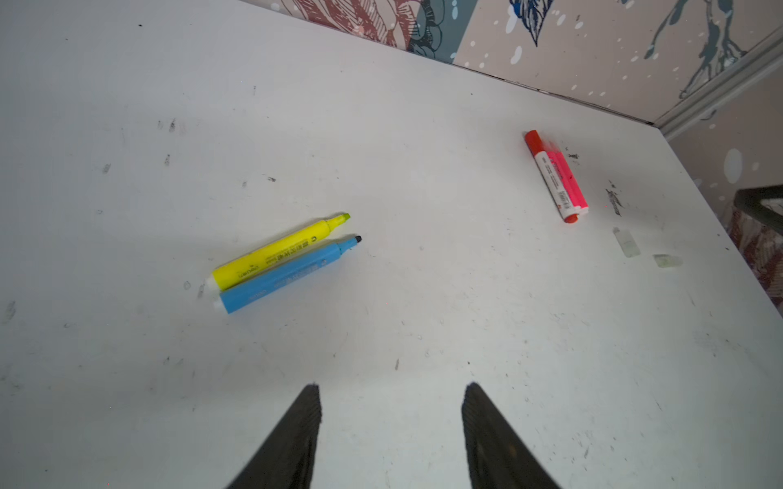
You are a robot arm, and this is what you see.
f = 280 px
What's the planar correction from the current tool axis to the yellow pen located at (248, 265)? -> It's 10.5 cm to the left and 2.4 cm down in the gripper's frame.
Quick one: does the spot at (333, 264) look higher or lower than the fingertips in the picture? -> The spot at (333, 264) is higher in the picture.
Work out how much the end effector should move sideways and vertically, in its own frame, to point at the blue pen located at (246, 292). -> To line the gripper up with the blue pen located at (246, 292) in its own frame, it should move 10.3 cm to the left and 3.6 cm down.
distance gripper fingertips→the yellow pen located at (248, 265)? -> That's about 16.0 cm.
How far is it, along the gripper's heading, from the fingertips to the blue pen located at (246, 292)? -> Approx. 10.3 cm.
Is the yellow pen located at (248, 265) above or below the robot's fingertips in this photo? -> The yellow pen located at (248, 265) appears above the robot's fingertips in the photo.
